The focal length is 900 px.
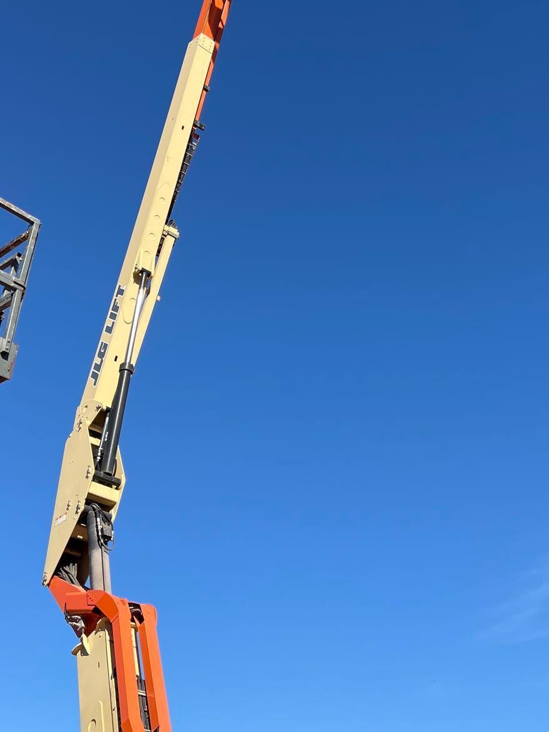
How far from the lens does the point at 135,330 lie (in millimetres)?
10637

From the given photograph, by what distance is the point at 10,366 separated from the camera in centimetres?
691

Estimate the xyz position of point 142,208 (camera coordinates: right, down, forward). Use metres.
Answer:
(-1.71, -2.05, 11.48)

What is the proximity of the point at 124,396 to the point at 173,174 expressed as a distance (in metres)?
3.21

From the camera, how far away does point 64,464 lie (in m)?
10.3

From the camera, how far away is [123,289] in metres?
11.0

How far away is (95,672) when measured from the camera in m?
8.72

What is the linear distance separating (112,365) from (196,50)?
487 centimetres

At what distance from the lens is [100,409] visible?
10.2 metres

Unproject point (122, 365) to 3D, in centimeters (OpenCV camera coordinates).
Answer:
(-174, -3, 1038)

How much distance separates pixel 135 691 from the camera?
840cm

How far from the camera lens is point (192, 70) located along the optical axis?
12157 millimetres

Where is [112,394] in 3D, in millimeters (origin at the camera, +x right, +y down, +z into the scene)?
(-1824, 295, 10279)

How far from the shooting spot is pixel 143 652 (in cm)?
874
